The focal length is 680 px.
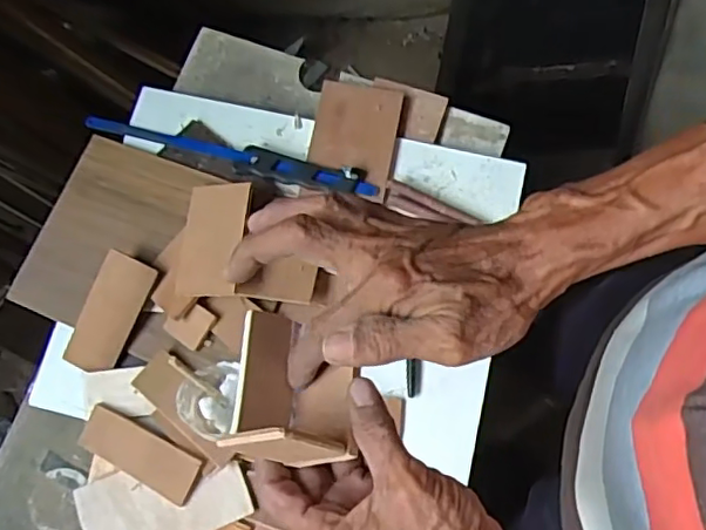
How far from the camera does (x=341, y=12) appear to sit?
1272 mm

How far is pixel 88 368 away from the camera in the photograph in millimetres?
609

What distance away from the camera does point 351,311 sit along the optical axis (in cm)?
34.2

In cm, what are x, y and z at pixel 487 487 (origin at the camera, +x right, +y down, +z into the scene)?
(20.8, 34.5, 105.2)

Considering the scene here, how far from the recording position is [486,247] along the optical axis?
34.4 centimetres

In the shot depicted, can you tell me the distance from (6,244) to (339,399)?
98.2cm

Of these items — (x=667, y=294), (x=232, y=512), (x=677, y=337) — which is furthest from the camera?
(x=232, y=512)

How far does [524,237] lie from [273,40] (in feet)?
3.554

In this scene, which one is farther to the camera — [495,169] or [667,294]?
[495,169]

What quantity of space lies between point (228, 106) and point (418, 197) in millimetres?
215

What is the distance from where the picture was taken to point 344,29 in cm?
129.6

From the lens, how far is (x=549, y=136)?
128.4cm

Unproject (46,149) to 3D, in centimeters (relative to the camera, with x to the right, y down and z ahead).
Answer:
(-44.0, -16.6, 97.3)

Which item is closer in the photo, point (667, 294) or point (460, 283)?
point (460, 283)

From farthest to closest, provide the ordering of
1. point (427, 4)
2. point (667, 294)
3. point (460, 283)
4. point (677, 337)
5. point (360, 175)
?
1. point (427, 4)
2. point (360, 175)
3. point (667, 294)
4. point (677, 337)
5. point (460, 283)

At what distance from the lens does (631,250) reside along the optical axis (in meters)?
0.331

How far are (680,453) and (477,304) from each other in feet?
0.415

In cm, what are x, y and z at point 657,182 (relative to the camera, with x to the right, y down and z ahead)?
(14.6, -4.0, 32.5)

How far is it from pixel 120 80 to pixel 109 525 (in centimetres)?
67.0

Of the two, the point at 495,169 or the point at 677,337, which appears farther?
the point at 495,169

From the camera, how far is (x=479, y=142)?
0.691 m

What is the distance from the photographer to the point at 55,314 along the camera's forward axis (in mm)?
633

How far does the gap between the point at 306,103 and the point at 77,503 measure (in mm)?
434
